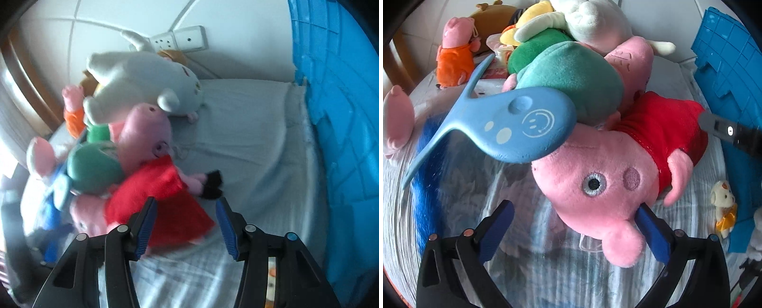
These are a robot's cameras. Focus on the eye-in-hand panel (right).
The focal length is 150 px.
Question: What depth does the camera see the red dress seen at <665, 126> at?
1: 10.0 cm
2: 1.7 cm
3: 3.0 cm
4: 5.5 cm
Answer: 1: 10.0 cm

Question: Estimate the camera's range to the smiley seen at <506, 123>.
1: 7.2 cm
2: 4.1 cm
Answer: 1: 7.2 cm

Question: In this image, is the teal-dressed pig seen at <572, 76> over 10 cm away from the camera?
1: Yes
2: No
Answer: 2: No

Question: how far away is point <550, 193> from the camera in this shot
1: 25.5 cm
2: 12.8 cm
3: 9.0 cm
4: 18.1 cm
Answer: 3: 9.0 cm

Question: Could you tell me how far apart the red dress seen at <665, 126> and the teal-dressed pig seen at <572, 76> really are?
1: 4.3 cm
2: 8.3 cm
3: 15.8 cm
Answer: 2: 8.3 cm

Question: Checking: how far is point <477, 164> from my camera right now?
1: 8.6 cm
2: 16.4 cm
3: 31.2 cm
4: 59.4 cm
Answer: 2: 16.4 cm

Question: Is point <525, 255> less than 21 cm from the camera?
1: Yes
2: No
Answer: 1: Yes

